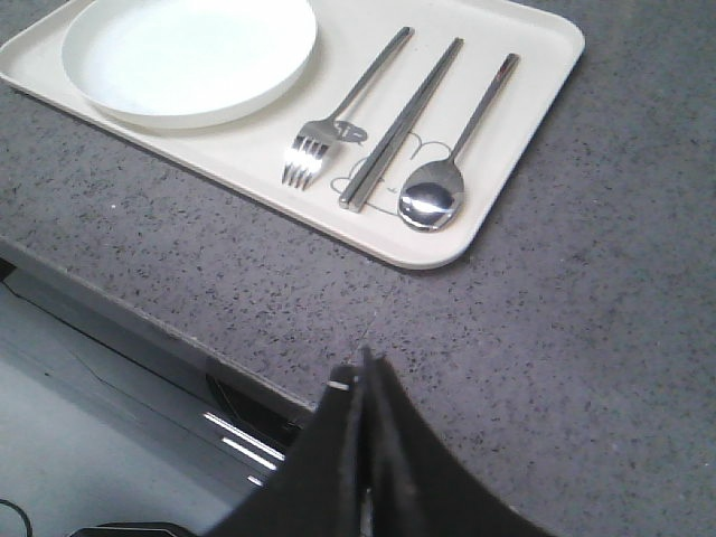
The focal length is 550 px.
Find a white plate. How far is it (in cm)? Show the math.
Pixel: (170, 64)
Edges: (63, 64), (304, 64)
Size in pixels = 304 - 63 = 241 px
Physical size ~ 17.2 cm
Distance from the camera = focal length * physical size / size in pixels = 550 * 17.2 / 241 = 39.3 cm
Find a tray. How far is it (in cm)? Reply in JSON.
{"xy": [237, 153], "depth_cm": 36.2}
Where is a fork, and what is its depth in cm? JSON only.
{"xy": [317, 137], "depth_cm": 35.2}
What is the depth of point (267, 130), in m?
0.374
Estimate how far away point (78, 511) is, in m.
0.983
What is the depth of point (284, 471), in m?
0.076
